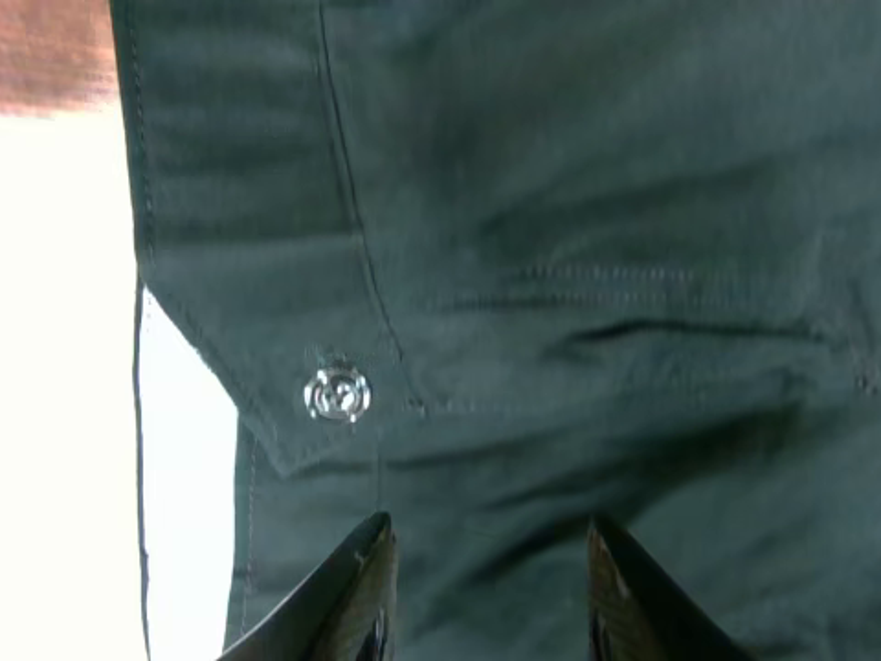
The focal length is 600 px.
**Question:** To move the black garment near [680, 276] away from the middle of the image, do I slide it left or right?
**Answer:** right

**Question:** If grasping right here misses the snap, was the gripper too far to the left or right in the camera view?
**Answer:** right

